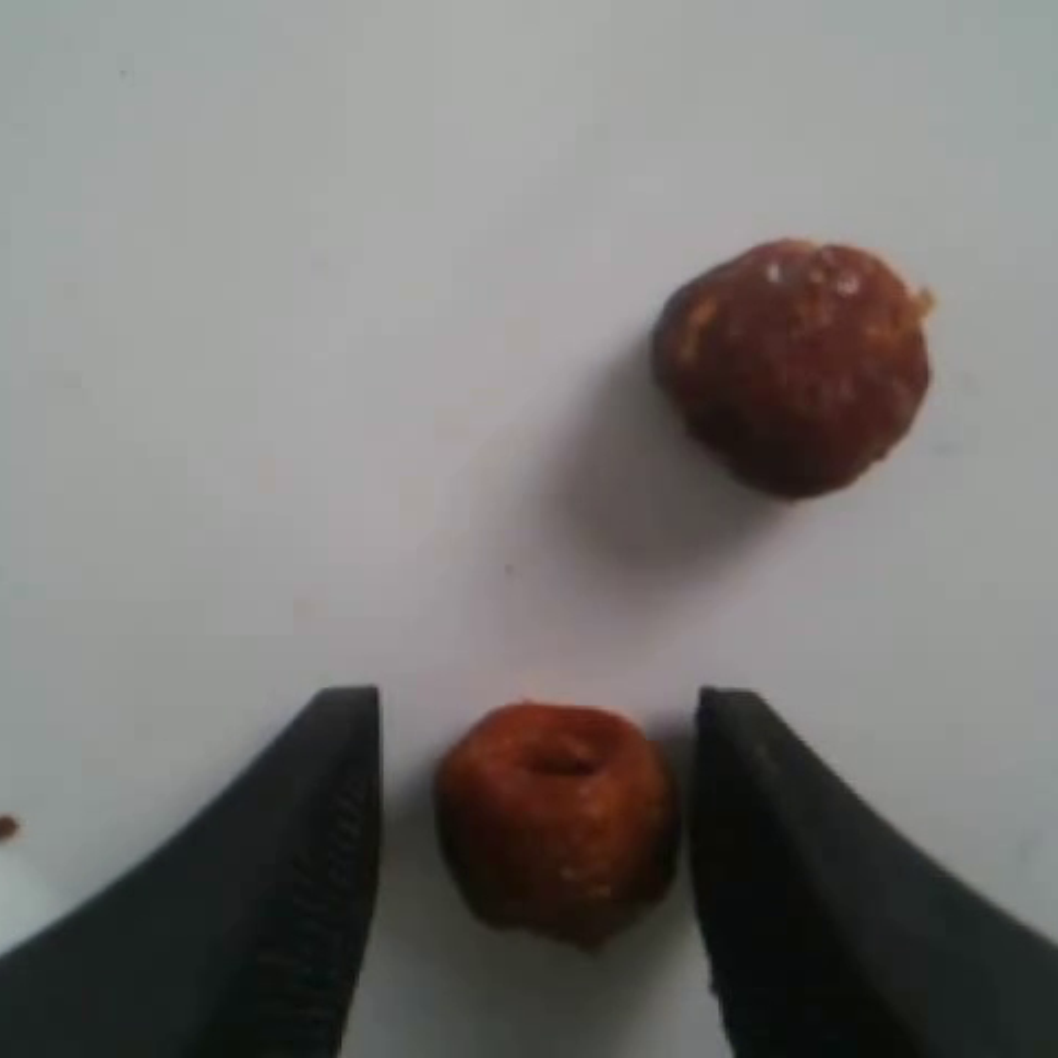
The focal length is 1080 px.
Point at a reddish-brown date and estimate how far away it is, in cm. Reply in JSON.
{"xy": [560, 823], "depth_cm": 10.8}
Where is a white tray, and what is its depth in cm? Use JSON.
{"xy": [168, 331], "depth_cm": 12.6}
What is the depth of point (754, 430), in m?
0.110
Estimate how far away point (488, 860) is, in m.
0.111
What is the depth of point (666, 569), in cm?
12.9
